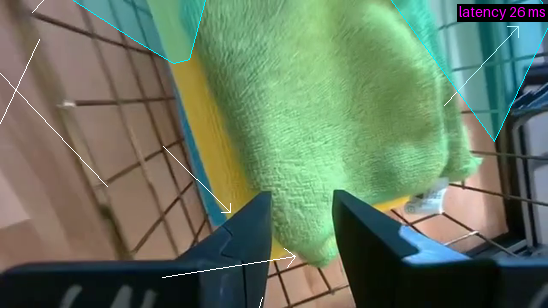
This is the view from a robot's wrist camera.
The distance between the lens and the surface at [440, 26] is twenty-four centimetres.
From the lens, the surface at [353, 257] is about eight centimetres away.
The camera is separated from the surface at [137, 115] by twenty centimetres.
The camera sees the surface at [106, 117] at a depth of twenty centimetres.
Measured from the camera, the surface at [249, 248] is six centimetres away.
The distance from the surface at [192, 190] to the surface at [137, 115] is seven centimetres.
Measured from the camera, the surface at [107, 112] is twenty centimetres away.
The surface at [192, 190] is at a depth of twenty-two centimetres.
